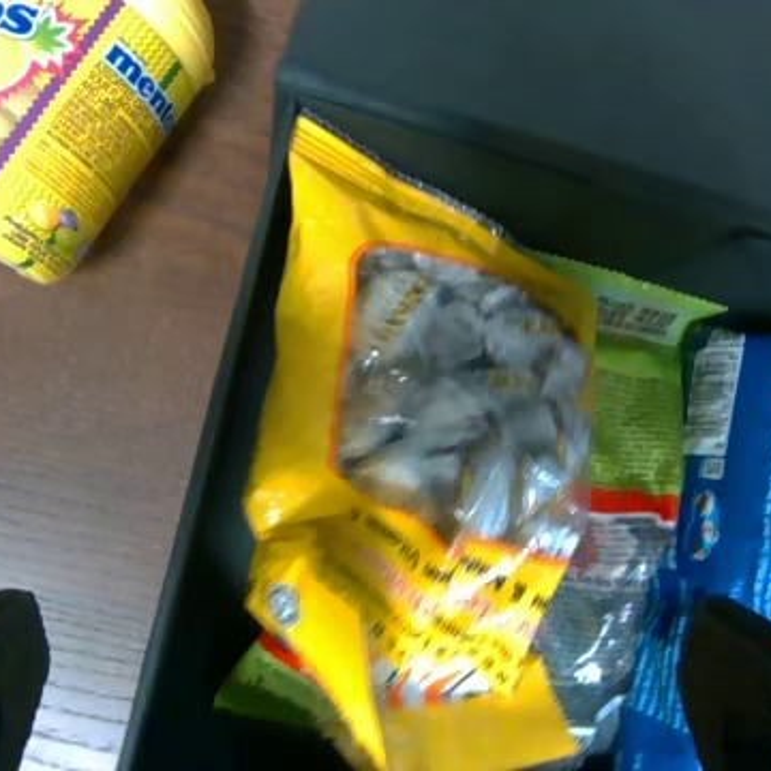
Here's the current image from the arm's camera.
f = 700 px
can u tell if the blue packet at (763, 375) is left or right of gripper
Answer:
The blue packet at (763, 375)? right.
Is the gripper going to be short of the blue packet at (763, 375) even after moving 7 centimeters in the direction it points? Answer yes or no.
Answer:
Yes.
